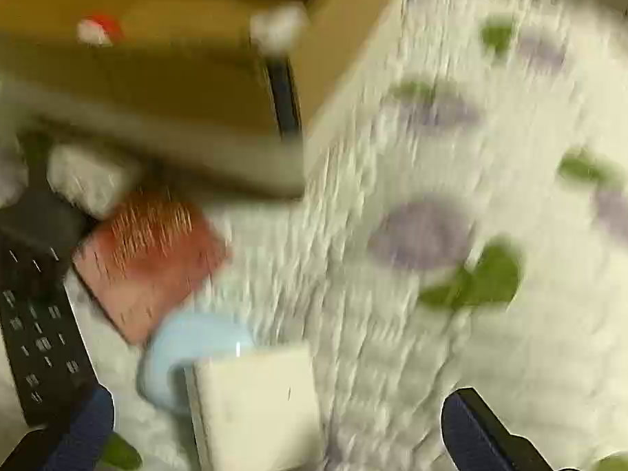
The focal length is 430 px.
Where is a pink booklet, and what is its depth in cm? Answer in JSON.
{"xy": [143, 261], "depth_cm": 20.5}
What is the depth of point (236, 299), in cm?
20.1
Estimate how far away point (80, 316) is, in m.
0.20
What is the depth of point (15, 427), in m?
0.16
